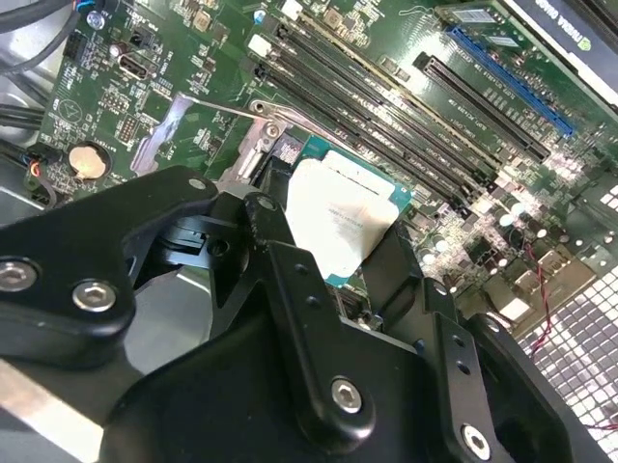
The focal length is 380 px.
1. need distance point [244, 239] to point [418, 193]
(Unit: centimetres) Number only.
15.5
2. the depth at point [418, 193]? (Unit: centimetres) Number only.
23.3
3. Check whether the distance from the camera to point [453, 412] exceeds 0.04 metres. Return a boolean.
true
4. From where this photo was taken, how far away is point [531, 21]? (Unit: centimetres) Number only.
12.6
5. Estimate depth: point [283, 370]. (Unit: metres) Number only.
0.071
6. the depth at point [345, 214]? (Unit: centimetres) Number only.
14.4
